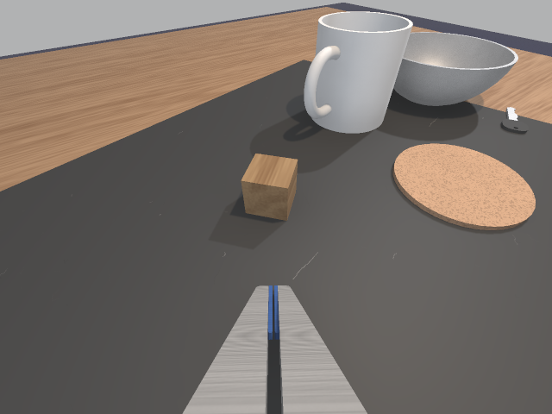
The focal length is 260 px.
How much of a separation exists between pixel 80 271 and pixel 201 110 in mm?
210

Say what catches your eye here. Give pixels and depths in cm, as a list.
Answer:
- coaster [463,186]: 20.0 cm
- key [513,122]: 26.7 cm
- mug [354,69]: 22.0 cm
- bowl [450,80]: 24.9 cm
- cube [270,186]: 16.4 cm

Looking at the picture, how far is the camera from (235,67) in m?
0.397

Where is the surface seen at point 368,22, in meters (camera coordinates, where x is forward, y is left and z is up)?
(0.256, -0.092, 0.182)

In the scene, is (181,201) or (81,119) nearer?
(181,201)

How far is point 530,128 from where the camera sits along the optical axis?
264 millimetres

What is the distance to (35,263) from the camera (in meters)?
0.162

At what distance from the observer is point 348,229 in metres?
0.177

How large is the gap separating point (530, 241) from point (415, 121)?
15.9 centimetres

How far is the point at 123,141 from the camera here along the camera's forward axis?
258 millimetres

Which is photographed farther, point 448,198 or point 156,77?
point 156,77

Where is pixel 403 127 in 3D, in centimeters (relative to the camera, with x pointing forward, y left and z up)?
(26.9, -13.3, 8.3)

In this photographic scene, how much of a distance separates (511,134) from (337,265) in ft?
0.802

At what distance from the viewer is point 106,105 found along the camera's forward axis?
31.3 centimetres

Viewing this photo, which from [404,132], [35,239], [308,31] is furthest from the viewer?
[308,31]

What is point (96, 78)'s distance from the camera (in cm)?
37.2

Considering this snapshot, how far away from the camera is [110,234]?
17.7 cm

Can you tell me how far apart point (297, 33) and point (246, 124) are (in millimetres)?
378
